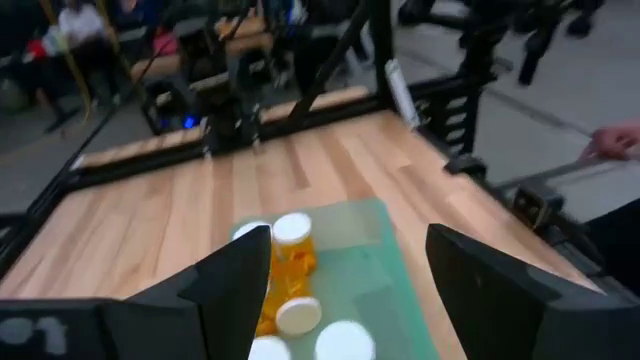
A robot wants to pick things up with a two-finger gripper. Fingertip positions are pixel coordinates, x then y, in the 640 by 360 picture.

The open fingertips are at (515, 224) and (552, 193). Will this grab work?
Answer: Yes

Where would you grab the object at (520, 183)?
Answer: [[496, 205], [571, 207]]

